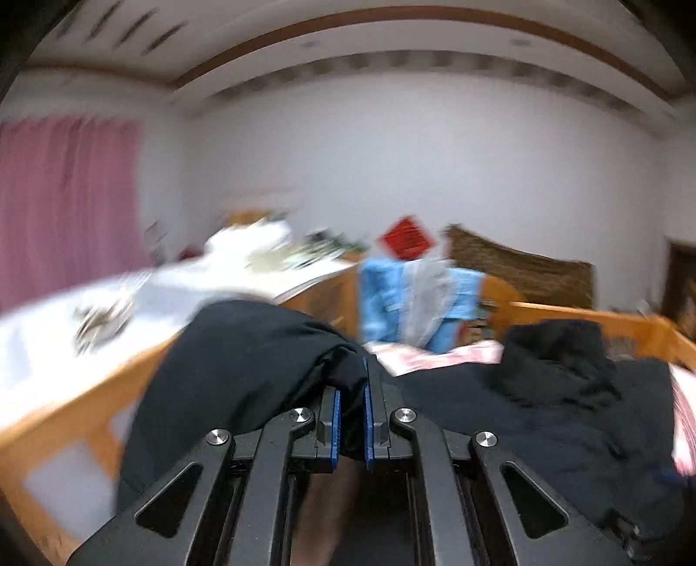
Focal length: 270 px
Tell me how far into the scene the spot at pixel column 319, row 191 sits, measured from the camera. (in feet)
It's roughly 7.1 feet from the lens.
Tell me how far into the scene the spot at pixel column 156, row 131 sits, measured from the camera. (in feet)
It's roughly 6.2 feet from the lens.
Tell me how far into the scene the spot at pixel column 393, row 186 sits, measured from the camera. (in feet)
It's roughly 6.5 feet from the lens.
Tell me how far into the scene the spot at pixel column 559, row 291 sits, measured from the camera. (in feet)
It's roughly 5.6 feet from the lens.
